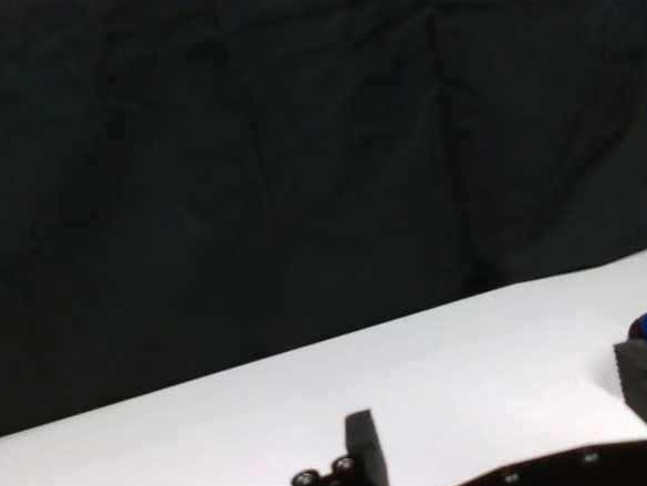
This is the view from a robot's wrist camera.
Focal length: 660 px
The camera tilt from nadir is 78 deg.
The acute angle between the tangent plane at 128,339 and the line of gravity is 7 deg.
